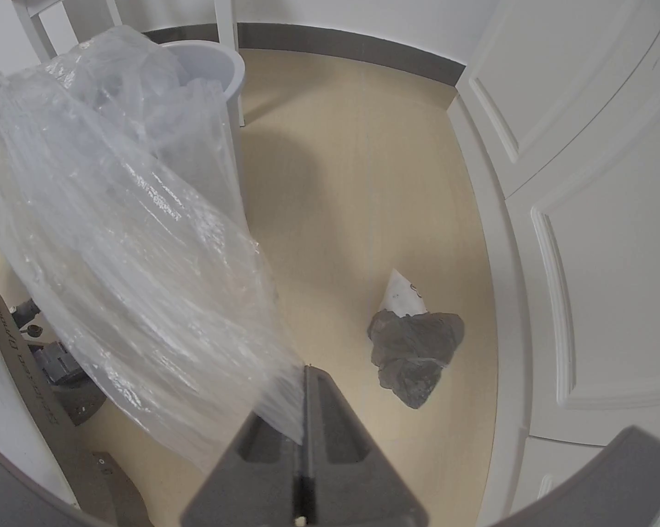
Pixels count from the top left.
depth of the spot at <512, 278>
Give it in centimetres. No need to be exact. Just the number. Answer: 37
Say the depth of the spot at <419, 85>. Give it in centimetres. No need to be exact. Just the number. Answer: 66
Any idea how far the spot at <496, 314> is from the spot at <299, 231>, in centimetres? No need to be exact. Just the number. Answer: 40
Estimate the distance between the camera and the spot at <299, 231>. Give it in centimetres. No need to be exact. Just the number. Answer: 39
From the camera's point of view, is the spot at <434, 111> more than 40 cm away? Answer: yes
